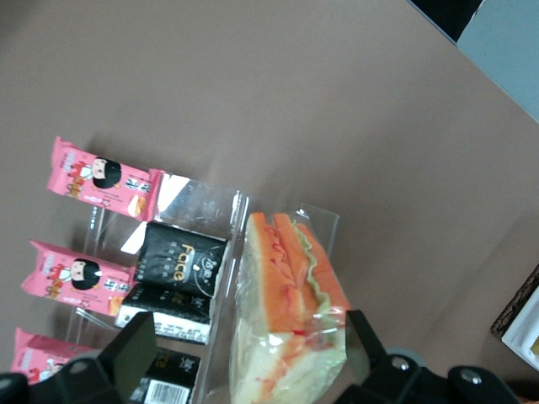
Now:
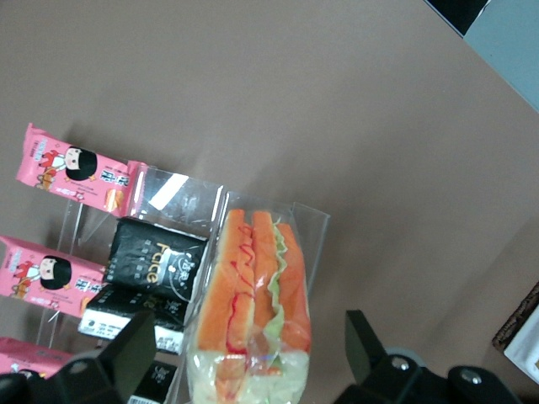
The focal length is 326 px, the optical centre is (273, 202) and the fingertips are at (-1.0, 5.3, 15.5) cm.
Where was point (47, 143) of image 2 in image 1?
[75, 155]
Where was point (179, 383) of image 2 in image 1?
[207, 371]
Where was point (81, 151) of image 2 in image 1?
[106, 162]
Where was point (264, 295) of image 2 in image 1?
[305, 285]
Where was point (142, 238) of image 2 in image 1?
[169, 240]
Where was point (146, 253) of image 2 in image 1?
[172, 254]
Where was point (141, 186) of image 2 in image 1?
[162, 192]
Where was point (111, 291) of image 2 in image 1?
[142, 289]
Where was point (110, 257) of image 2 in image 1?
[140, 259]
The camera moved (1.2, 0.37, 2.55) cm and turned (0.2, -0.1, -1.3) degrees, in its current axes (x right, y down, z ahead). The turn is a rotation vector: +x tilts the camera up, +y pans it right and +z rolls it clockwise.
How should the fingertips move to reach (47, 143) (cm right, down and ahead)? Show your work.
Match in image 1: (75, 155)
Lens distortion: small
Corrected for the turn = (75, 155) rotated by (-0.2, 0.1, 1.3) degrees = (77, 152)
Disparity in x = 77 - 47 = 30 px
Pixels from centre = 77 - 273 = -196 px
Depth = (focal length * move right - pixels from centre * move ahead) / disparity = (326 * 1.2 - (-196) * 2.55) / 30 = (391.2 - (-499.8)) / 30 = 891 / 30 = 29.7 cm
Right of the camera: about -20.9 cm
Down from the camera: about -5.5 cm
Offset = (right, down, depth) - fingertips = (-20.9, -5.5, 29.7) - (-1.0, 5.3, 15.5) = (-19.9, -10.8, 14.2) cm
Between the fingers? no
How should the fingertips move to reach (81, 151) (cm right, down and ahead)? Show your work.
Match in image 1: (106, 162)
Lens distortion: small
Corrected for the turn = (106, 162) rotated by (-0.2, 0.1, 1.3) degrees = (108, 159)
Disparity in x = 108 - 81 = 27 px
Pixels from centre = 108 - 273 = -165 px
Depth = (focal length * move right - pixels from centre * move ahead) / disparity = (326 * 1.2 - (-165) * 2.55) / 27 = (391.2 - (-420.75)) / 27 = 811.95 / 27 = 30.1 cm
Right of the camera: about -17.9 cm
Down from the camera: about -4.7 cm
Offset = (right, down, depth) - fingertips = (-17.9, -4.7, 30.1) - (-1.0, 5.3, 15.5) = (-16.9, -10.0, 14.6) cm
Between the fingers? no
